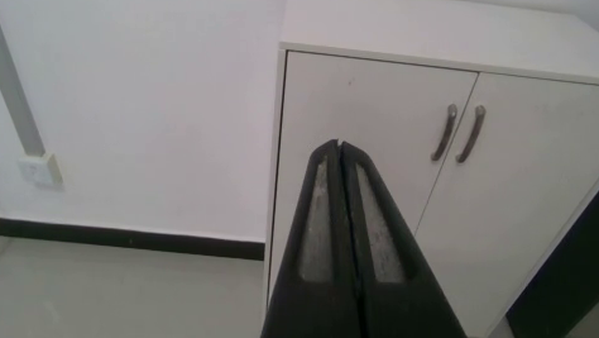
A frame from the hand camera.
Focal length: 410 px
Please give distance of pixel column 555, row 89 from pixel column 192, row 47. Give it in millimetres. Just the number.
648
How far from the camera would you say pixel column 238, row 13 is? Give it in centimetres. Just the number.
79.4
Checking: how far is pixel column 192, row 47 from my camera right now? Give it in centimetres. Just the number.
84.0
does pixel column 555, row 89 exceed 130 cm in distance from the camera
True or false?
false
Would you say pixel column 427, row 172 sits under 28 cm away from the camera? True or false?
false
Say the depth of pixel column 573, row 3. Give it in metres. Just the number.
0.763
